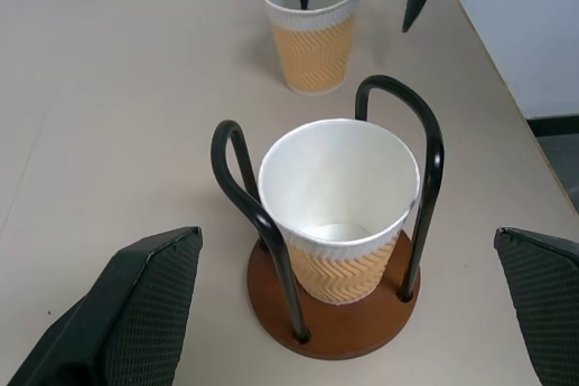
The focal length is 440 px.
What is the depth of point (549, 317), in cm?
8.3
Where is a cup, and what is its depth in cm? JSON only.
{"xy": [315, 37], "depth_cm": 32.0}
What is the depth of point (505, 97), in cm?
35.4
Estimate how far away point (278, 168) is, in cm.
21.7
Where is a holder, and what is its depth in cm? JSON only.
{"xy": [317, 329], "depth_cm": 24.9}
